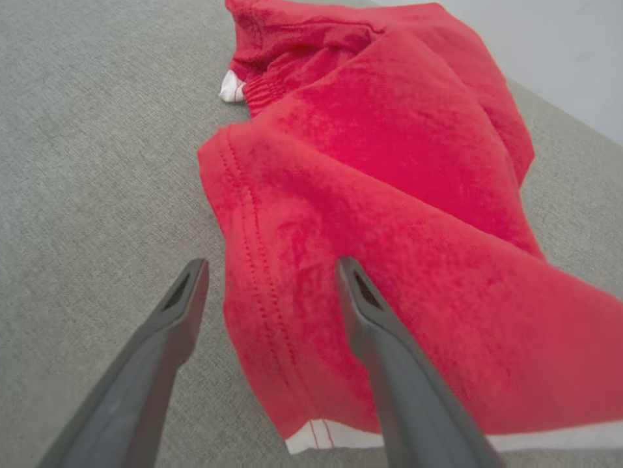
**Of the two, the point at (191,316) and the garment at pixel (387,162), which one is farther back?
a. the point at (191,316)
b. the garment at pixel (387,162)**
b.

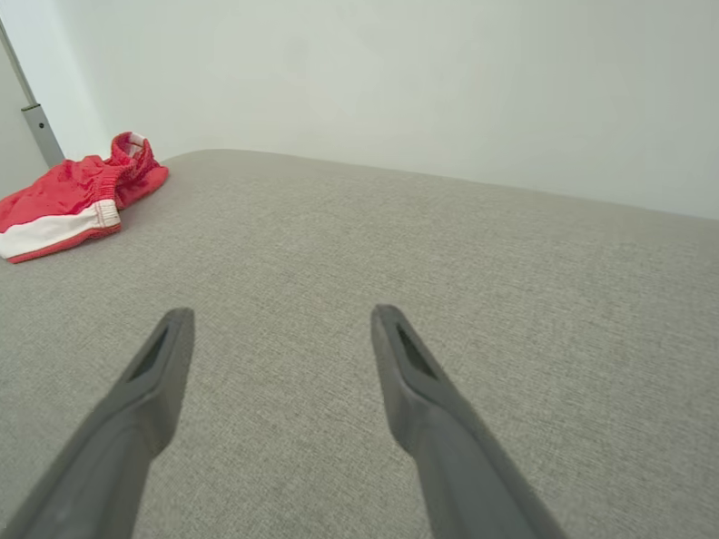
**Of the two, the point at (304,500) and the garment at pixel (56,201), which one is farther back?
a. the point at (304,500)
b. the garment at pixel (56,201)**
b.

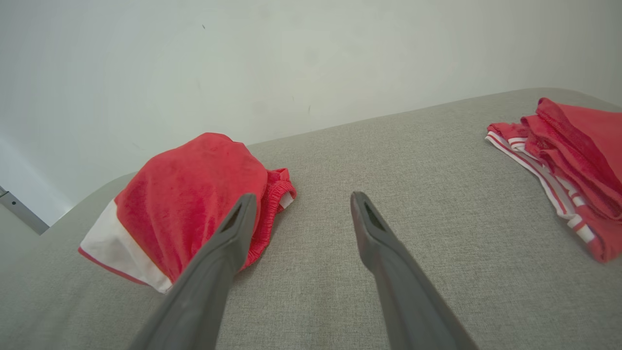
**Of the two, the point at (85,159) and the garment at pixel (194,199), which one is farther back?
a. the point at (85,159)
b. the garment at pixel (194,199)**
a.

